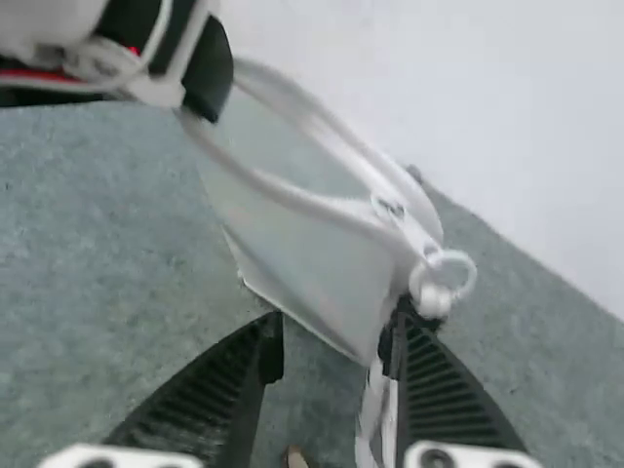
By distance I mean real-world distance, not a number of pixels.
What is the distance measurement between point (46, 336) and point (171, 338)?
0.07 m

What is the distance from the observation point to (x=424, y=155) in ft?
1.80

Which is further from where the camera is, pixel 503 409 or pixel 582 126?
pixel 582 126

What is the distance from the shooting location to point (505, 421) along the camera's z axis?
85mm

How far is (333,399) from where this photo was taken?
0.907 feet

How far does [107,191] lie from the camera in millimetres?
390

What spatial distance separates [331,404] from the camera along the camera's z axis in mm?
273

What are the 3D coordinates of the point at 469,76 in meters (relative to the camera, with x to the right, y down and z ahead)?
(0.162, -0.172, 0.479)

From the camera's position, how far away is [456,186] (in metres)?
0.52

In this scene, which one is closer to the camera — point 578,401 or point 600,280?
point 578,401

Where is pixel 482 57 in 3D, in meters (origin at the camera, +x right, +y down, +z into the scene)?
(0.170, -0.186, 0.463)

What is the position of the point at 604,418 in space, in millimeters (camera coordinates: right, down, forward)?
(194, 126, 299)

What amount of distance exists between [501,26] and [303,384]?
0.39 metres

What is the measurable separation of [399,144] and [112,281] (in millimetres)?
392

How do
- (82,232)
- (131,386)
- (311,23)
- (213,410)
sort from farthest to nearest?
(311,23), (82,232), (131,386), (213,410)

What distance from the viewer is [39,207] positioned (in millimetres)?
360

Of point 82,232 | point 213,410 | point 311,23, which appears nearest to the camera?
point 213,410

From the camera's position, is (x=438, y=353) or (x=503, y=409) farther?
(x=503, y=409)

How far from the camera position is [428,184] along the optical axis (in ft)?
1.78

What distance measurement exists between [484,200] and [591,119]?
0.438 ft

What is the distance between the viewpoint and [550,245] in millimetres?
445

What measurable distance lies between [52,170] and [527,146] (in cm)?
45.6
